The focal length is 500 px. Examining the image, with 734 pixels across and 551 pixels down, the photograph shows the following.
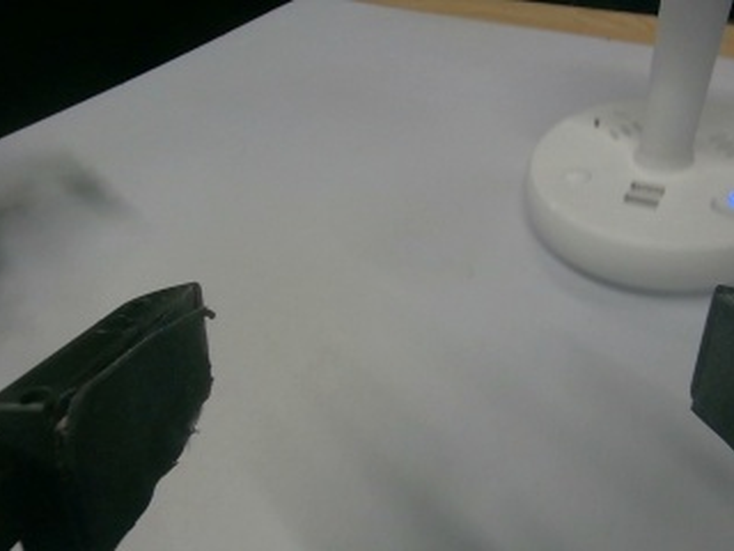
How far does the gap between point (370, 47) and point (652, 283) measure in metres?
0.35

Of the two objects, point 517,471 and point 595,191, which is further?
point 595,191

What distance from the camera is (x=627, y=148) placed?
0.22 metres

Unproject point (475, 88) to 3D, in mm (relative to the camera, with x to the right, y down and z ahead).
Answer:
(79, -135, 356)

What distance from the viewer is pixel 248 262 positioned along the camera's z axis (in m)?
0.28

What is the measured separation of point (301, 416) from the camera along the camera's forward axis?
0.20 m

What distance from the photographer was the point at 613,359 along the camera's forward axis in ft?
0.60

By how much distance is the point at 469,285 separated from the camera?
22.6 centimetres

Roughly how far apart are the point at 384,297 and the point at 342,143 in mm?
150

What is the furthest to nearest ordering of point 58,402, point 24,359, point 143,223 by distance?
point 143,223 > point 24,359 > point 58,402

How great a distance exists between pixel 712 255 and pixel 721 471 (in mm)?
76

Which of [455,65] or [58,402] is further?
[455,65]

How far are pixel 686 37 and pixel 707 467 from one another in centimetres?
14.6

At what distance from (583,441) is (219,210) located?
247 millimetres

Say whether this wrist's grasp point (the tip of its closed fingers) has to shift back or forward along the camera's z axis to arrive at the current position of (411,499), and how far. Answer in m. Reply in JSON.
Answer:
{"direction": "forward", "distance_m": 0.055}

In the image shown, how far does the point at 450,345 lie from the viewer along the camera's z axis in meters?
0.21

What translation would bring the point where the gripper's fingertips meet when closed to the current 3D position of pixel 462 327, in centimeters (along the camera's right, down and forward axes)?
(2.5, 1.6, 10.0)

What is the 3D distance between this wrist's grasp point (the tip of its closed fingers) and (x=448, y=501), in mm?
86

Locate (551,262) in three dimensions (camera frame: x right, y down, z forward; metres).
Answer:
(0.085, -0.006, 0.224)

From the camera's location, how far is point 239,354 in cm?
23.0

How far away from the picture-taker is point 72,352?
0.07 m

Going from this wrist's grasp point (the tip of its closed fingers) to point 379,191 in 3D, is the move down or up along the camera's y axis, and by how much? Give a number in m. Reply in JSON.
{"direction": "up", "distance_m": 0.056}

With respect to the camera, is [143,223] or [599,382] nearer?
[599,382]

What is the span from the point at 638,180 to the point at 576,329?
0.231 feet

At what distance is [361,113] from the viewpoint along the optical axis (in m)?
0.37

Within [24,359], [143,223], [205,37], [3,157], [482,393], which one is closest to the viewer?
[482,393]

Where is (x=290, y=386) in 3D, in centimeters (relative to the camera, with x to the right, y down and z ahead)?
(-3.2, 4.6, 21.1)
